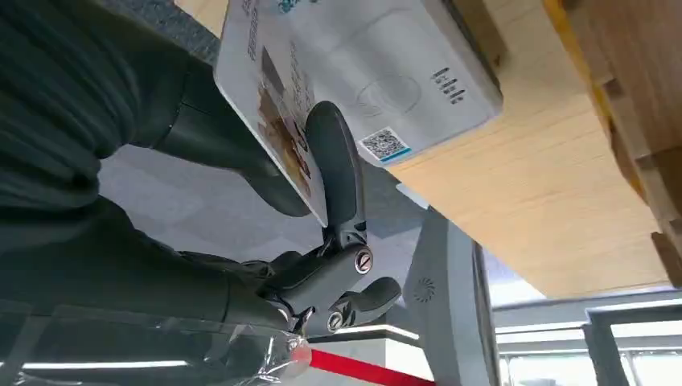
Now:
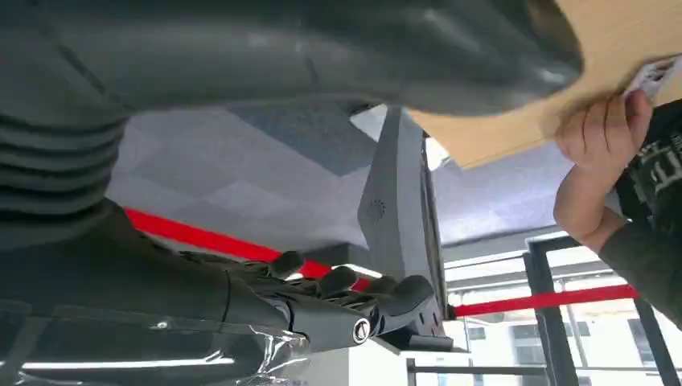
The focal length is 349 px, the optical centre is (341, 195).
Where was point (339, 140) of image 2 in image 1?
[383, 204]
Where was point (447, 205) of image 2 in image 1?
[496, 268]
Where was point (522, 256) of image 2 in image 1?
[581, 328]
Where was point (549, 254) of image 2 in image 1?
[614, 327]
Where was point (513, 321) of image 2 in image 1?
out of view
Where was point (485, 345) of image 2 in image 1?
out of view
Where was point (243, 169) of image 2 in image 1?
[282, 228]
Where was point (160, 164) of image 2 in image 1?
[202, 221]
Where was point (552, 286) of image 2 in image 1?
[620, 364]
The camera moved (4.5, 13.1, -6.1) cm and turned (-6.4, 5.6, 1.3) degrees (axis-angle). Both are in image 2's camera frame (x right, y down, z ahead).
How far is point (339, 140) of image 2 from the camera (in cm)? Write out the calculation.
Match in image 1: (383, 204)
Lens distortion: small
Corrected for the turn = (383, 204) rotated by (6.4, -5.6, -1.3) degrees = (348, 164)
Parallax in y = 164 − 140 = 24 px
Pixels from centre = 164 − 195 = -31 px
Depth = (focal length × move down − pixels from centre × move ahead) ÷ parallax = (349 × 13.1 − (-31) × (-6.1)) ÷ 24 = (4571.9 − 189.1) ÷ 24 = 4382.8 ÷ 24 = 182.6 cm
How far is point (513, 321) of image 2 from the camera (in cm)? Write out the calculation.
Match in image 1: out of view, so can't triangulate
Estimated depth ≈ 295.0 cm
